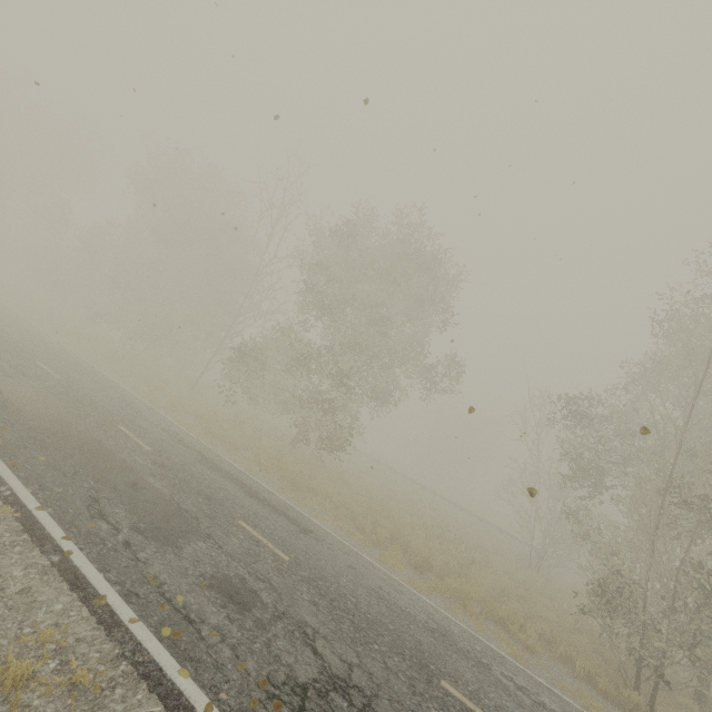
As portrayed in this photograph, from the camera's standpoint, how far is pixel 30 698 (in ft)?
10.7

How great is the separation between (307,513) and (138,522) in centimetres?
672

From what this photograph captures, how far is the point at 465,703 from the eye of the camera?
588cm

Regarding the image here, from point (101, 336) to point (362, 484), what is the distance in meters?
22.6

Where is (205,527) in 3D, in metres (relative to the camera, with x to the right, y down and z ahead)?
(-3.04, 3.46, 7.17)

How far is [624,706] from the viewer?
9.68m

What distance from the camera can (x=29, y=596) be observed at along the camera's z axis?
164 inches

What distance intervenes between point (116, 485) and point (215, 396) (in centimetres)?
1972

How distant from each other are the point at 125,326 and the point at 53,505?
20059mm

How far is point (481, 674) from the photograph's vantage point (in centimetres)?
705

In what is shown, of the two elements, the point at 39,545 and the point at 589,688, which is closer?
the point at 39,545

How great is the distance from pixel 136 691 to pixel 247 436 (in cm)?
1472

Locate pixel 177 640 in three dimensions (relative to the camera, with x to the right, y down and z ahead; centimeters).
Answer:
(-221, 352, 441)

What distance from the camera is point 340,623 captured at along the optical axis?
6312 millimetres

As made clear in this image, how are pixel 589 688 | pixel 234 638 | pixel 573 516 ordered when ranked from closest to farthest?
1. pixel 234 638
2. pixel 589 688
3. pixel 573 516

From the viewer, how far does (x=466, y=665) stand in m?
7.11

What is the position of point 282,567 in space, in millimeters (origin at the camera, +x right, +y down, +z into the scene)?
(-1485, 4253, 7145)

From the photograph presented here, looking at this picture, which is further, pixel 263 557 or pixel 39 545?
pixel 263 557

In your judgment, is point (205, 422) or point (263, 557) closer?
point (263, 557)

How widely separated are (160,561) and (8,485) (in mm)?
2713

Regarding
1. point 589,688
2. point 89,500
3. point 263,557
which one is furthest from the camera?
point 589,688
